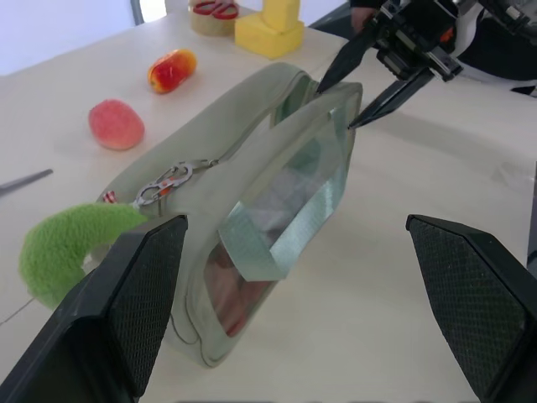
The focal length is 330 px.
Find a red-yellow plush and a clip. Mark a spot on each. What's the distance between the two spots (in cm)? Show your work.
Red-yellow plush: at (172, 70), depth ≈ 52.0 cm
Clip: at (163, 182), depth ≈ 19.6 cm
Gap in the image plane ≈ 21.6 cm
Depth gap = 52.0 - 19.6 = 32.4 cm
Straight-line distance = sqrt(gap in the image plane^2 + depth gap^2) = sqrt(21.6^2 + 32.4^2) = 38.9 cm
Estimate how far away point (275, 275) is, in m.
0.23
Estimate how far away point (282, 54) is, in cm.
67.9
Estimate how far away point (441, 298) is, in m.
0.08
